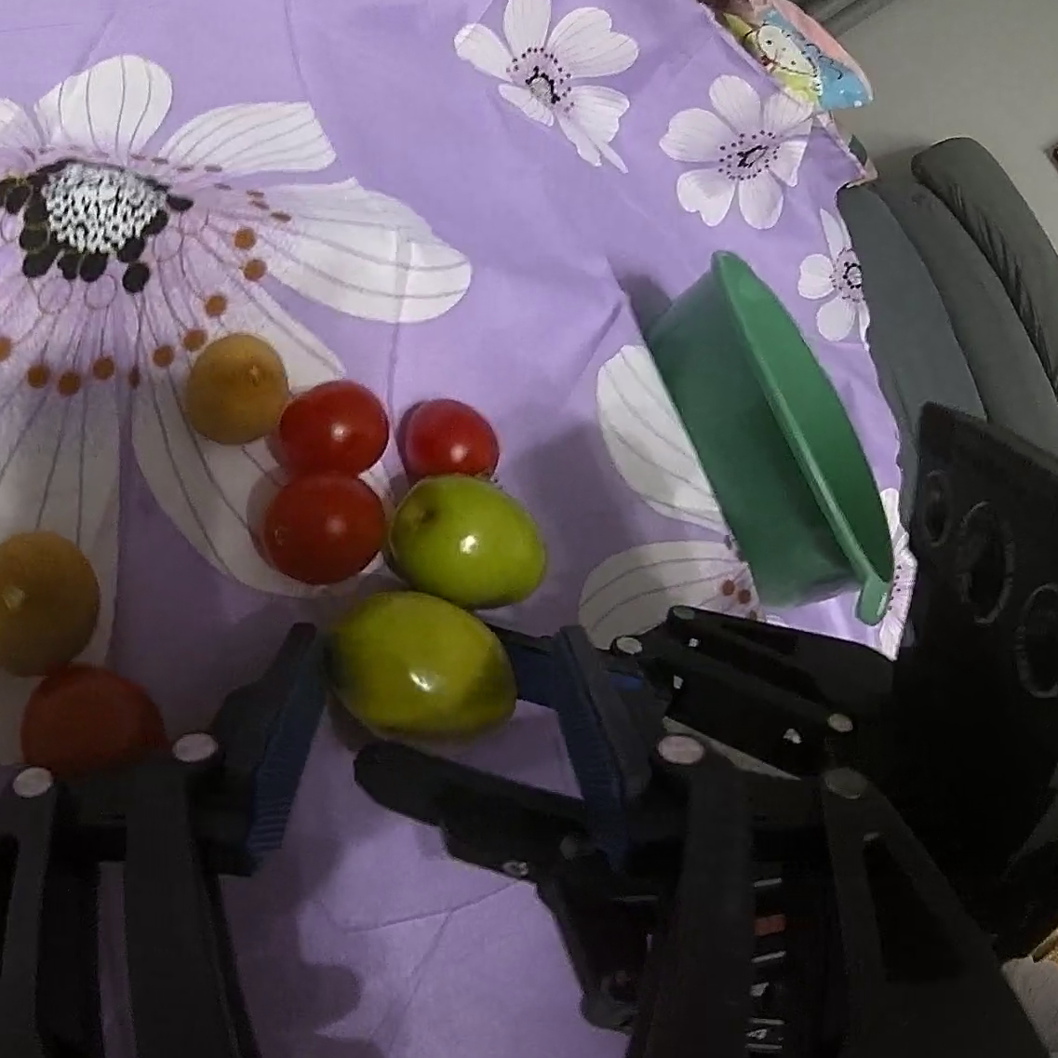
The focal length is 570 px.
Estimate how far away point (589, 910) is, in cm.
7.5
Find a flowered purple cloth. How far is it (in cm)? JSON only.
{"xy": [20, 145], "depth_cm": 10.3}
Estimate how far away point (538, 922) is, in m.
0.129
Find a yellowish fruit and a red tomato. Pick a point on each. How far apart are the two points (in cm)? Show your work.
Yellowish fruit: pixel (237, 393), depth ≈ 12.5 cm
Red tomato: pixel (325, 523), depth ≈ 12.3 cm
Gap across the image ≈ 3.7 cm
Depth gap = 12.5 - 12.3 = 0.2 cm
Distance = sqrt(gap across the image^2 + depth gap^2) = sqrt(3.7^2 + 0.2^2) = 3.7 cm
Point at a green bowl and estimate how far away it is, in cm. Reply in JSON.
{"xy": [764, 419], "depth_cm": 20.0}
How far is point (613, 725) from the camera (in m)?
0.084
